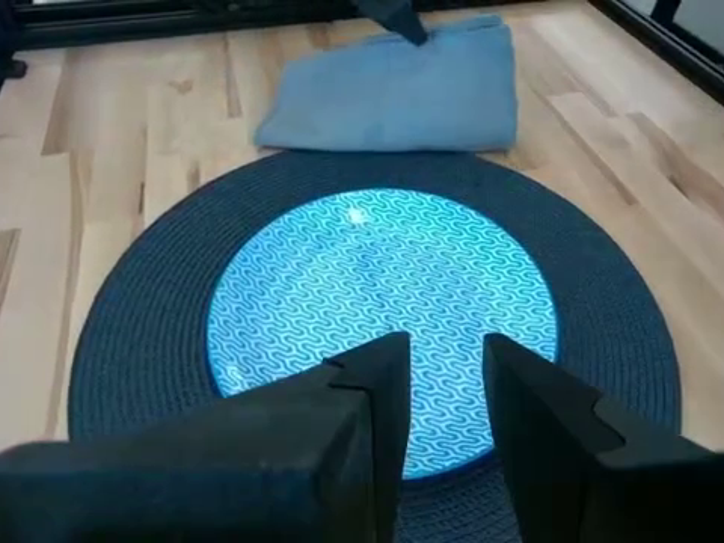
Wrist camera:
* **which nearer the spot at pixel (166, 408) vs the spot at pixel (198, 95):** The spot at pixel (166, 408)
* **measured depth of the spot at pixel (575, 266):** 35cm
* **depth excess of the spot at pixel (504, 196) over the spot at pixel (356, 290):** 7cm
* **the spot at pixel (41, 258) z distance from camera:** 37cm
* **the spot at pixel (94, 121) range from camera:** 49cm
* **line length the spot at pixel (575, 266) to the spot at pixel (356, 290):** 16cm
